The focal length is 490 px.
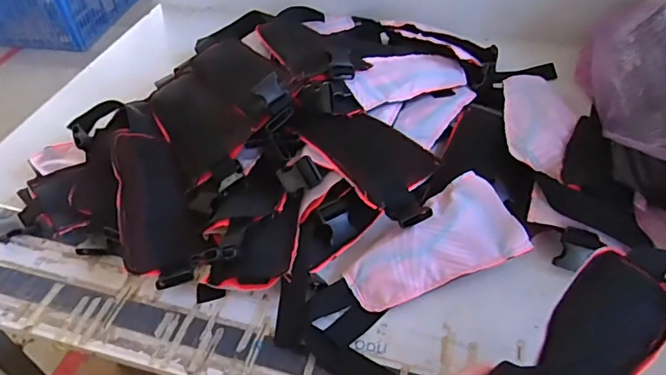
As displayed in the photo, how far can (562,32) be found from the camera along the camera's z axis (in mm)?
922

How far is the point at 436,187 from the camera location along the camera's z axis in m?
0.715

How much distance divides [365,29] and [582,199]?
63.2 cm

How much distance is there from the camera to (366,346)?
598 mm

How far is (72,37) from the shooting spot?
239.9 cm

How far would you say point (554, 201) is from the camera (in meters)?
0.689

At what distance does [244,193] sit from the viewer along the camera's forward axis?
71.7 cm

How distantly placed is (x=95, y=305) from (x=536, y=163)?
63.8 centimetres

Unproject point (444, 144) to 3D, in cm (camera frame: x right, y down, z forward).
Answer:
(17.4, -6.8, 77.6)

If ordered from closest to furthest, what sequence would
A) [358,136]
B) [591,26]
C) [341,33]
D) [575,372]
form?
1. [575,372]
2. [358,136]
3. [591,26]
4. [341,33]

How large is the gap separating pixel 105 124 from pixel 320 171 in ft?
1.346

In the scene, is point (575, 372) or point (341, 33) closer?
point (575, 372)

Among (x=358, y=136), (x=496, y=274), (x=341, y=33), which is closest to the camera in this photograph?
(x=496, y=274)

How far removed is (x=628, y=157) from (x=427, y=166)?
0.982 feet

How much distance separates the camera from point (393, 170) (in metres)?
0.697

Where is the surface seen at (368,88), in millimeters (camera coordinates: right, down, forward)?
(57, -160, 798)

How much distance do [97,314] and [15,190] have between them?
30.3 centimetres

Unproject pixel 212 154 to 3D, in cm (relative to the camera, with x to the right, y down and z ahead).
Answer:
(-18.5, -5.0, 75.8)

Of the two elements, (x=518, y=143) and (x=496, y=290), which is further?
(x=518, y=143)

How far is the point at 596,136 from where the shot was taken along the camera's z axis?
765 mm

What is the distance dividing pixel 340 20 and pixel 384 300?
2.251ft

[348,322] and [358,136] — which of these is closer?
[348,322]

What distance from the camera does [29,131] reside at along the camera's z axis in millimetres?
894
